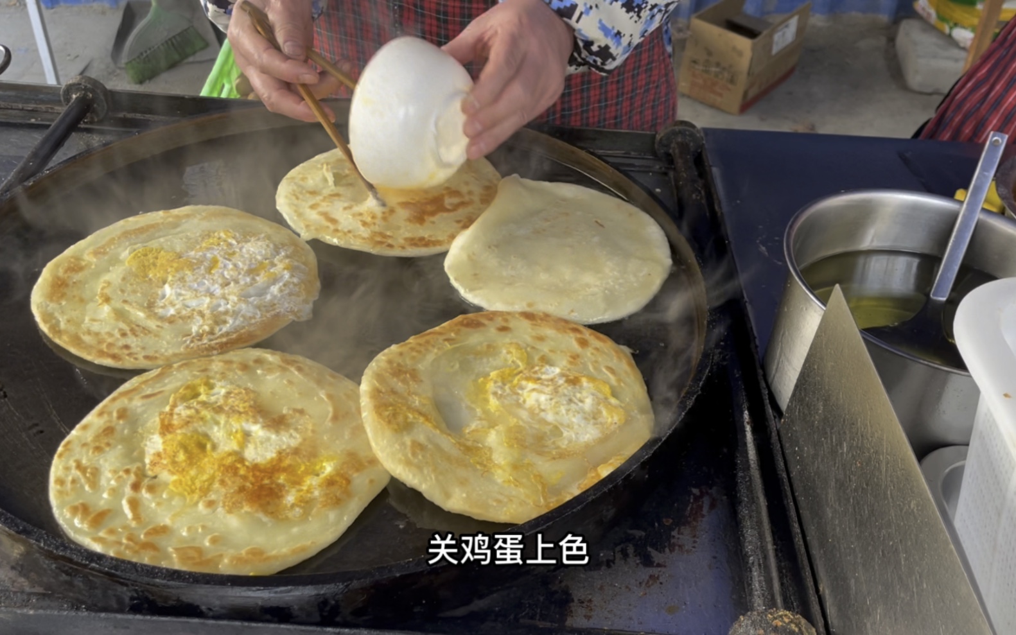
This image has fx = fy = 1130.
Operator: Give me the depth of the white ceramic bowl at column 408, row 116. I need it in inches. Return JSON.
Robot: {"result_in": 34.1}
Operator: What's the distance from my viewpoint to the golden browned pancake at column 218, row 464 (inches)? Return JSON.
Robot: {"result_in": 30.9}
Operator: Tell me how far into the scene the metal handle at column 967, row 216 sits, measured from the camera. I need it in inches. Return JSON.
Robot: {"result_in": 31.4}
